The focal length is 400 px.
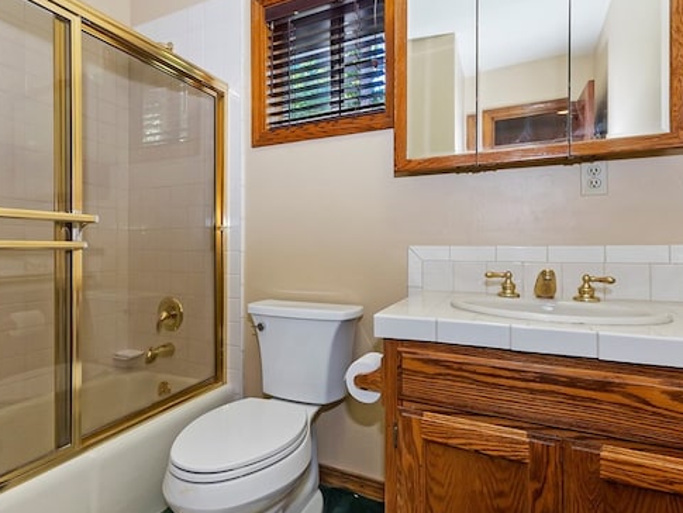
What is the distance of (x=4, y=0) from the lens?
120 centimetres

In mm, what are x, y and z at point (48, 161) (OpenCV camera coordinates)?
(-1003, -325, 1323)

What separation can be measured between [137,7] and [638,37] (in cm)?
223

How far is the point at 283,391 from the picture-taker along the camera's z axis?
1.50m

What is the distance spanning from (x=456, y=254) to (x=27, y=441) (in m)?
1.48

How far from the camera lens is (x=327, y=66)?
66.1 inches

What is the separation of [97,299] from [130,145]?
2.41ft

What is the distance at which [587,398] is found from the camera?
815mm

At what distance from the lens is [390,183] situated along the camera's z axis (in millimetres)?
1527

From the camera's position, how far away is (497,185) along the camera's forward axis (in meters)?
1.39

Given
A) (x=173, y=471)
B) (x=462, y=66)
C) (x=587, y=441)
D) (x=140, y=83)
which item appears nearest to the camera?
(x=587, y=441)

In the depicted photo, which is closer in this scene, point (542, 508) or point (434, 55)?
point (542, 508)

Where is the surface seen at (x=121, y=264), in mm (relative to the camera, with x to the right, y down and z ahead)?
(-927, 32, 1650)

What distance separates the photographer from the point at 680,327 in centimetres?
85

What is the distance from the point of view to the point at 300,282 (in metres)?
1.67

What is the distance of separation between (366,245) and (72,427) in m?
1.15

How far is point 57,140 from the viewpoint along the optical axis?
1297mm

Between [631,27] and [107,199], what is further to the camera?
[107,199]

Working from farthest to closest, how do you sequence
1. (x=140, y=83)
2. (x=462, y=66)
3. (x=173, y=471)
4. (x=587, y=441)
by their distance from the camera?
(x=140, y=83), (x=462, y=66), (x=173, y=471), (x=587, y=441)

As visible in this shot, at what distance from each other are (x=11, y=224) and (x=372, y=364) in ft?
4.26

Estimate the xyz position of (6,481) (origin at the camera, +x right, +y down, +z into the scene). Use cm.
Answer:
(-89, 60, 103)

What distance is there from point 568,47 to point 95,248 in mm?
1763

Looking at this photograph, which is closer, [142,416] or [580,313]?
[580,313]
